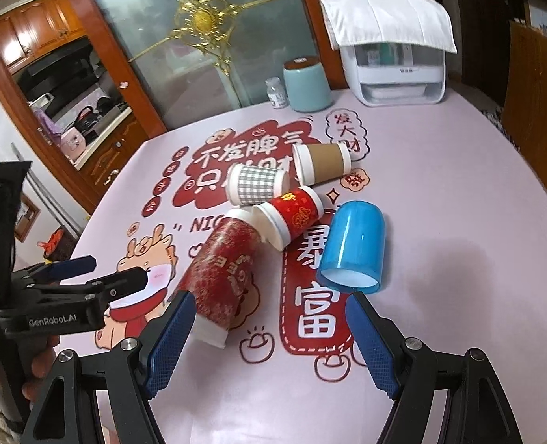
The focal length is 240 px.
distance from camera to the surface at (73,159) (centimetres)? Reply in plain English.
I'd say 116 cm.
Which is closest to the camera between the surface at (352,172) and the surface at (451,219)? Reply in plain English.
The surface at (451,219), it seems.
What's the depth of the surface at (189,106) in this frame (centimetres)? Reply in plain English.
The depth is 79 cm.
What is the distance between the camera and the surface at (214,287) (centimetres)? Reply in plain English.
Maybe 25 cm.
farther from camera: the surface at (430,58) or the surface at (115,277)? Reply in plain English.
The surface at (430,58) is deeper.
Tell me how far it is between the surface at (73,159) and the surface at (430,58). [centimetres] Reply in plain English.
I get 187 cm.
